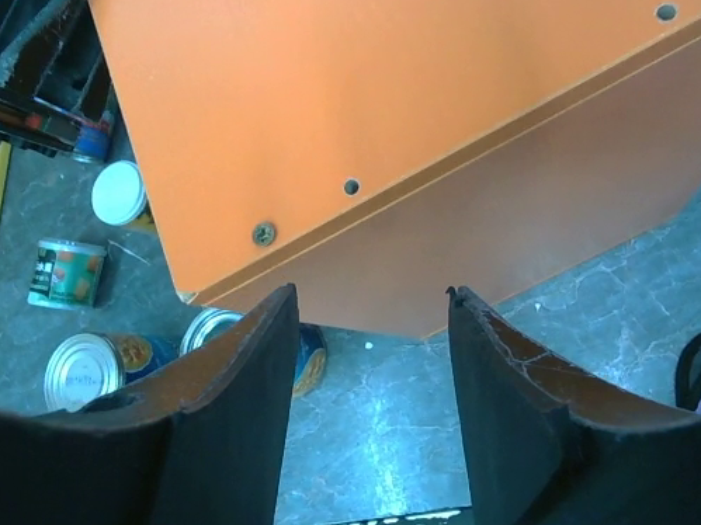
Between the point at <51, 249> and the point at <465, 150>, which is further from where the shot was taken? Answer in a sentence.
Of the point at <465, 150> and the point at <51, 249>, the more distant from the viewpoint is the point at <51, 249>.
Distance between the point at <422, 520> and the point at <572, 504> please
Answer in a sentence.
distance from the point at <422, 520> to the point at <572, 504> is roughly 46.2 cm
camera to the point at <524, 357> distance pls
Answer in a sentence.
From where the picture was taken, the point at <524, 357> is about 9.6 cm away.
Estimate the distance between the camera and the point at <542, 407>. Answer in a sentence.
In this image, the depth of the point at <542, 407> is roughly 7.2 cm.
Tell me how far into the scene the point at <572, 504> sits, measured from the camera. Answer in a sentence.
The camera is separated from the point at <572, 504> by 5.8 cm.
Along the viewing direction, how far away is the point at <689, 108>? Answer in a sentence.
The point at <689, 108> is at a depth of 20.2 cm.
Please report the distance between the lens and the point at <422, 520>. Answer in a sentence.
The camera sees the point at <422, 520> at a depth of 47.4 cm.
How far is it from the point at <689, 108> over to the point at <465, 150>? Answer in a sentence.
The actual distance between the point at <689, 108> and the point at <465, 150> is close to 10.7 cm.
